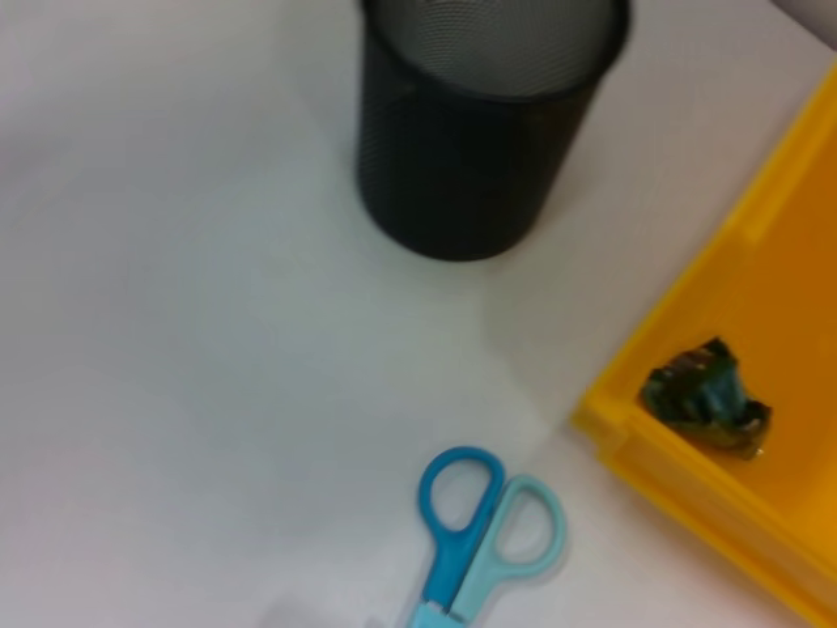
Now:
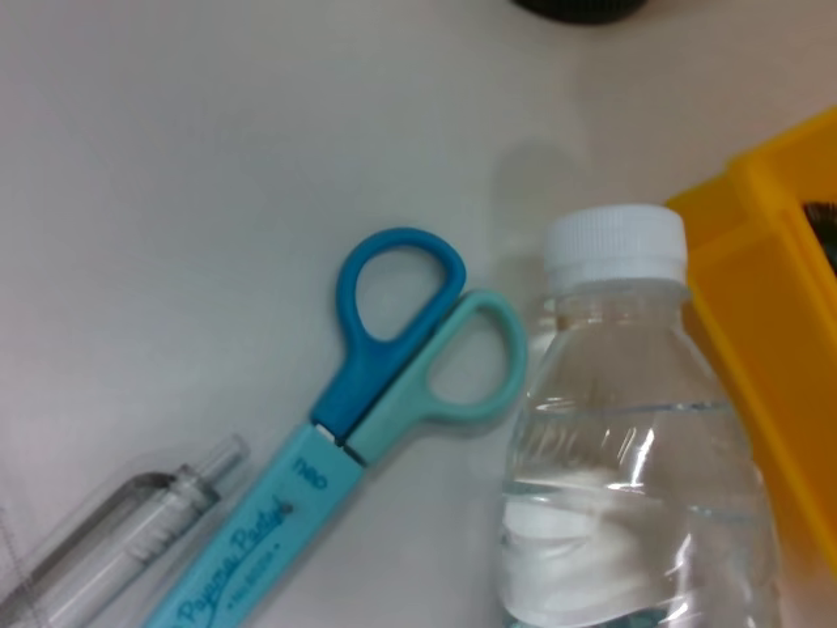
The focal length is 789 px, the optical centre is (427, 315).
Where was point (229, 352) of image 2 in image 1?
[360, 567]
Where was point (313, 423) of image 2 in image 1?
[424, 601]
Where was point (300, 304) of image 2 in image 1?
[397, 520]
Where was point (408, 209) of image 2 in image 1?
[454, 432]
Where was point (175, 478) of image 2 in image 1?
out of view
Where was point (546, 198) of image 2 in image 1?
[548, 393]
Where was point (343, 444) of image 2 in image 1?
[448, 611]
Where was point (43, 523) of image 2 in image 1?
out of view
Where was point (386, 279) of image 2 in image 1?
[450, 486]
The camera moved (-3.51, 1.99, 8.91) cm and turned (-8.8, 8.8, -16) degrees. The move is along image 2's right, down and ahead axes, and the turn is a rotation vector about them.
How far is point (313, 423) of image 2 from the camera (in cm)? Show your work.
Match in image 1: (424, 601)
Lens distortion: small
With the camera's turn undone = (424, 601) rotated by (8.8, -8.8, 16) degrees = (245, 447)
Shift in x = 245 - 313 = -68 px
Pixels from centre = 245 - 427 = -182 px
Depth = (focal length * move right - pixels from centre * move ahead) / shift = (789 * (-3.51) - (-182) * 8.91) / (-68) = (-2769.39 - (-1621.62)) / (-68) = -1147.77 / (-68) = 16.9 cm
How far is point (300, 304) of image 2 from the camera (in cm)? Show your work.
Match in image 1: (397, 520)
Lens distortion: small
With the camera's turn undone = (397, 520) rotated by (8.8, -8.8, 16) degrees = (239, 366)
Shift in y = 366 - 304 = 62 px
Pixels from centre = 366 - 315 = 51 px
Depth = (focal length * move down - pixels from centre * move ahead) / shift = (789 * 1.99 - 51 * 8.91) / 62 = (1570.11 - 454.41) / 62 = 1115.7 / 62 = 18.0 cm
